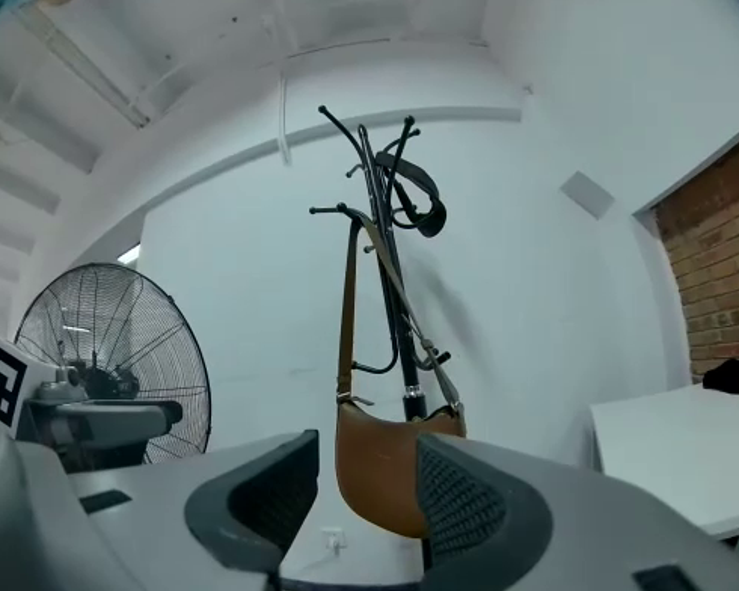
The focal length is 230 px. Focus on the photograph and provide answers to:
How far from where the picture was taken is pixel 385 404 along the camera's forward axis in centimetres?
70.1

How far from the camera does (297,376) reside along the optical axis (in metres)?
0.754

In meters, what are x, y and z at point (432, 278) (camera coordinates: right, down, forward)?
(0.220, -0.063, 0.791)

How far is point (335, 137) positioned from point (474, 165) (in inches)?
25.88

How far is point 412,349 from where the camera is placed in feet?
1.513

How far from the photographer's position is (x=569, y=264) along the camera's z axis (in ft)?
2.473

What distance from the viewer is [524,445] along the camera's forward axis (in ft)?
2.012

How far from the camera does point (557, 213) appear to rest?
81.2cm

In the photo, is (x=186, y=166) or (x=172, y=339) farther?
(x=186, y=166)

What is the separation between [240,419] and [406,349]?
741mm

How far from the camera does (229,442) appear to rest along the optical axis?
0.715m

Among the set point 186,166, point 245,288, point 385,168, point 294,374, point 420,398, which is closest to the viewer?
point 420,398

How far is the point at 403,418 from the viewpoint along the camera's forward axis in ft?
2.243

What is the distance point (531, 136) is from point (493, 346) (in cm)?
110.0

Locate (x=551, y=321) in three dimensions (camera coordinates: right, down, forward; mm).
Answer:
(667, 83, 711)

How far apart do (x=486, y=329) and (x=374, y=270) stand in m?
0.441

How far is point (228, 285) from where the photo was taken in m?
0.874

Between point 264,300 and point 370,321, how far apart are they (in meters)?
0.422

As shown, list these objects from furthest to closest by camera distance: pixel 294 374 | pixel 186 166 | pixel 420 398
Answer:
1. pixel 186 166
2. pixel 294 374
3. pixel 420 398

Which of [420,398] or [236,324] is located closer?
[420,398]

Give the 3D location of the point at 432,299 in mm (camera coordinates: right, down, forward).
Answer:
(216, 11, 773)

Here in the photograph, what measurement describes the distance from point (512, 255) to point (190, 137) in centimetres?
197.4

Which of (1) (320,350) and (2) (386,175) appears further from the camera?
(1) (320,350)
